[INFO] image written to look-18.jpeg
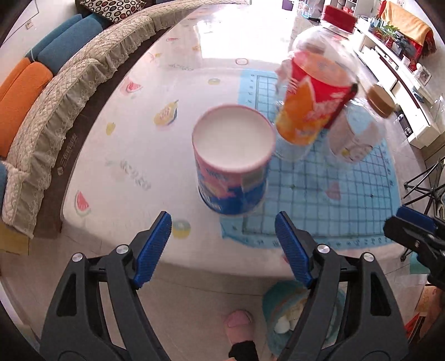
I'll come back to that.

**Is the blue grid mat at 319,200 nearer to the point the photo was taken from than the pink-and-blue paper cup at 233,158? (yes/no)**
No.

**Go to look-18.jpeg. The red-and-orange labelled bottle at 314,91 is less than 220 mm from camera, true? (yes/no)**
Yes.

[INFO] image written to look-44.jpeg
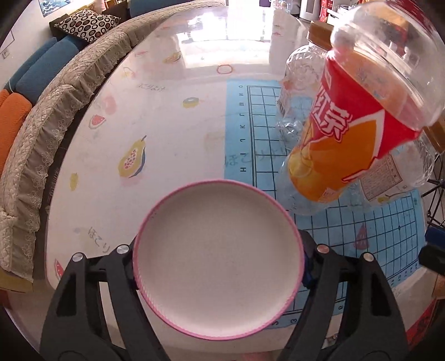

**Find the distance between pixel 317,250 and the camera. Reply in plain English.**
Pixel 317,250 has a depth from the camera of 69 mm.

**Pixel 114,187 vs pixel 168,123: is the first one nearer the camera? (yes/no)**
Yes.

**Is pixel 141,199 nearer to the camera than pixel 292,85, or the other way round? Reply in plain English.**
For pixel 292,85 versus pixel 141,199, closer to the camera is pixel 292,85.

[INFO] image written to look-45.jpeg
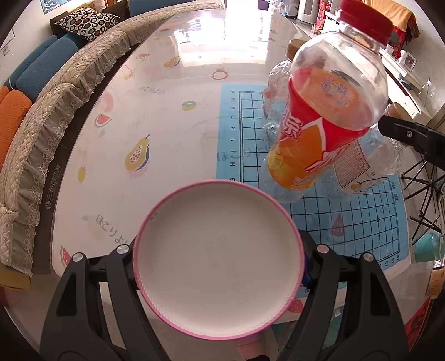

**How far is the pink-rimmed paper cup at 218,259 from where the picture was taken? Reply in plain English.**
The scene depth at the pink-rimmed paper cup at 218,259 is 57 mm.

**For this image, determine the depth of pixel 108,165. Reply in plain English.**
The camera sees pixel 108,165 at a depth of 238 mm.

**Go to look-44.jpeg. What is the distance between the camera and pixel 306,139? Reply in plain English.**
Pixel 306,139 lies at roughly 100 mm from the camera.

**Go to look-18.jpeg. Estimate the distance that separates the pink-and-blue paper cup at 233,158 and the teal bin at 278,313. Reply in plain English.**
The segment joining the pink-and-blue paper cup at 233,158 and the teal bin at 278,313 has a length of 435 mm.

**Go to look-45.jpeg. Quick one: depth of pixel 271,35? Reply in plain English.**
The z-distance from the camera to pixel 271,35 is 449 mm.

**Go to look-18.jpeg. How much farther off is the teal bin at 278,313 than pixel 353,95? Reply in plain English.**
Along the depth axis, the teal bin at 278,313 lies beyond pixel 353,95 by 132 mm.

